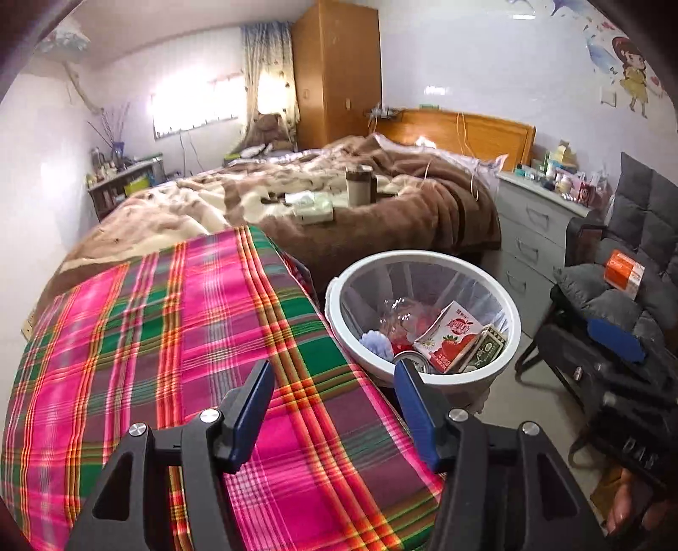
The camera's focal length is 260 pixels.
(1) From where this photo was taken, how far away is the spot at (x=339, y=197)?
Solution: roughly 0.850m
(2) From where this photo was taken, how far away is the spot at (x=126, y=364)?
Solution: roughly 0.225m
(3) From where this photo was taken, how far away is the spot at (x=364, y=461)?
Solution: roughly 0.159m
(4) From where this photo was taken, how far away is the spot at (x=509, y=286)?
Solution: roughly 0.891m
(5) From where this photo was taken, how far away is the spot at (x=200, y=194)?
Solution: roughly 0.866m
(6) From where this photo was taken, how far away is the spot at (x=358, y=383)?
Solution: roughly 0.216m
